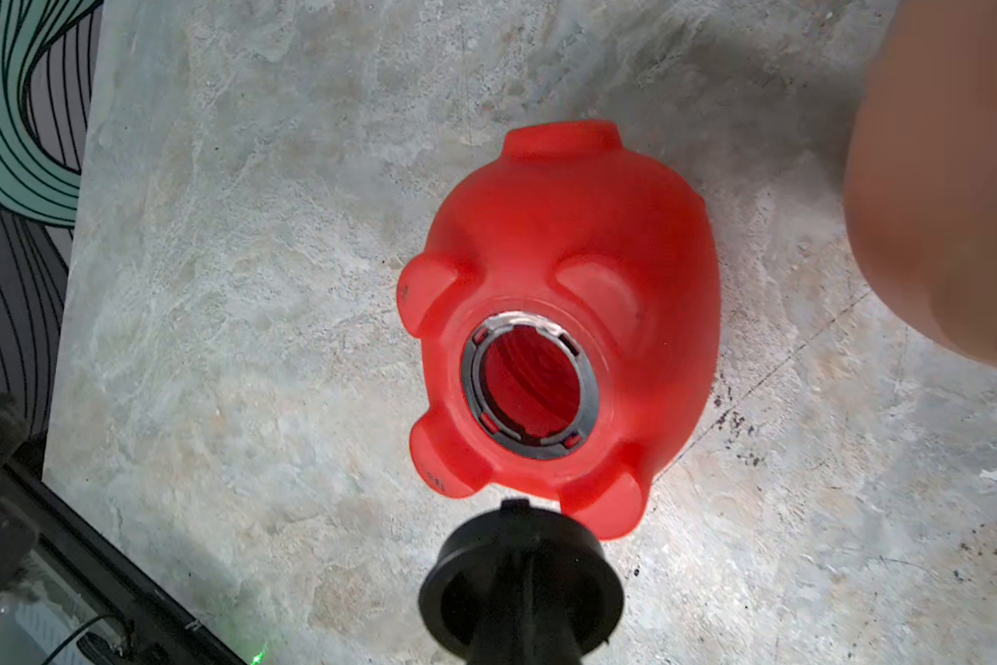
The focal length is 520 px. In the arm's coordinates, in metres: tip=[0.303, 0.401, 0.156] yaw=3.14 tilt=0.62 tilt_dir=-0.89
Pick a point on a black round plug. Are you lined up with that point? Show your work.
Black round plug: pixel (456, 595)
Spot straight below the gripper: (597, 492)
Offset right in the picture ≈ -0.008 m
Offset up in the picture ≈ 0.002 m
Picture right, in the arm's axes = (cos(yaw), sin(yaw)) = (cos(3.14), sin(3.14)) = (-1.000, 0.002)
Picture up, in the arm's axes = (-sin(yaw), cos(yaw)) = (-0.002, -1.000)
Move = offset right · picture right + offset up · picture up = -0.008 · (-1.000, 0.002) + 0.002 · (-0.002, -1.000) = (0.008, -0.002) m
Goal = tip + move = (0.303, 0.401) + (0.008, -0.002) = (0.311, 0.399) m
Distance to move = √(0.008² + (-0.002)²) = 0.008 m
Lined up (within 0.02 m)? 0.008 < 0.02, so yes
